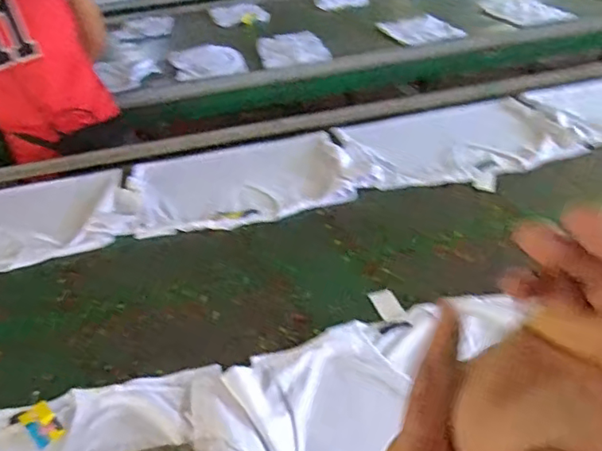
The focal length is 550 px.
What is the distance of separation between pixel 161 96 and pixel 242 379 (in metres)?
1.306

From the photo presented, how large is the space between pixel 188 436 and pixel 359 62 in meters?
1.567

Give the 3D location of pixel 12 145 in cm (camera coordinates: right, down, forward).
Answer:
(-85.3, -23.6, 160.7)

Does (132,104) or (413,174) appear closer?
(413,174)

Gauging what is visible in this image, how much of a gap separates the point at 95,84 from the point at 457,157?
3.472ft

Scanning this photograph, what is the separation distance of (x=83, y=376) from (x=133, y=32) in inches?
82.17

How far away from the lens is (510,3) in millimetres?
2299

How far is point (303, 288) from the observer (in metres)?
0.942

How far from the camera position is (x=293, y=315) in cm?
89.0

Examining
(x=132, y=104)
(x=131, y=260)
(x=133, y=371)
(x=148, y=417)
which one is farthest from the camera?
(x=132, y=104)

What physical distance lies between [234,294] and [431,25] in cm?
158.7

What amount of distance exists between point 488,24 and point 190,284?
1751 millimetres

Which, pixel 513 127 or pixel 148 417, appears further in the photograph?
pixel 513 127

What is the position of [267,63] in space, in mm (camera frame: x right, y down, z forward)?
(-119, -578, 1958)

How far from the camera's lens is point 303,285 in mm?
952

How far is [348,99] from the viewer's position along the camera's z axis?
2.022 meters

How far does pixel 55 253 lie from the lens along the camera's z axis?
1079mm

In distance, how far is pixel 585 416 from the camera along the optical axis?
0.613 feet

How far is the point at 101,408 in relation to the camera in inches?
29.84

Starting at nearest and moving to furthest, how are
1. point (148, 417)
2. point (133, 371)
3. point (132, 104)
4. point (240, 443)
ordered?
1. point (240, 443)
2. point (148, 417)
3. point (133, 371)
4. point (132, 104)

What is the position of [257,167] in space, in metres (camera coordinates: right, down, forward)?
(-0.102, -0.135, 1.286)

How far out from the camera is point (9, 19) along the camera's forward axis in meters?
1.480

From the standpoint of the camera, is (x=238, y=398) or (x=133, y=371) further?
(x=133, y=371)
